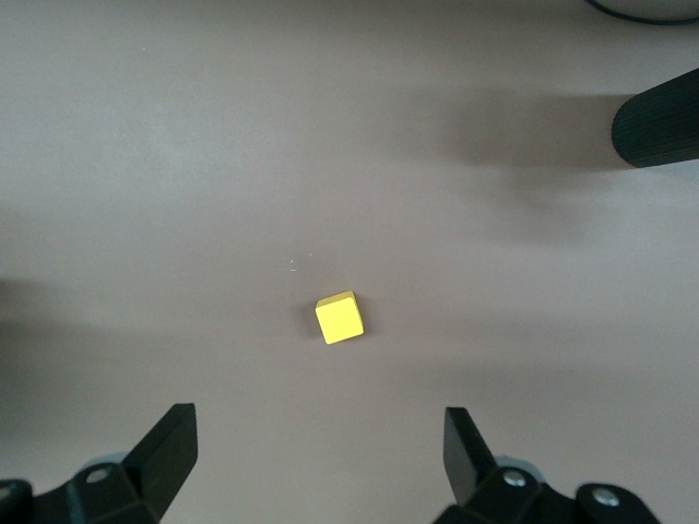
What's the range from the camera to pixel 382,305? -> 57.8 cm
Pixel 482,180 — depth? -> 55.7 cm
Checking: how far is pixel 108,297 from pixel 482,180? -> 52.9 cm
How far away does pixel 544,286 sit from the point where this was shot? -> 57.5 cm
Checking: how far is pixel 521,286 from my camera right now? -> 57.5 cm
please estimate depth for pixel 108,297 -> 57.4 cm
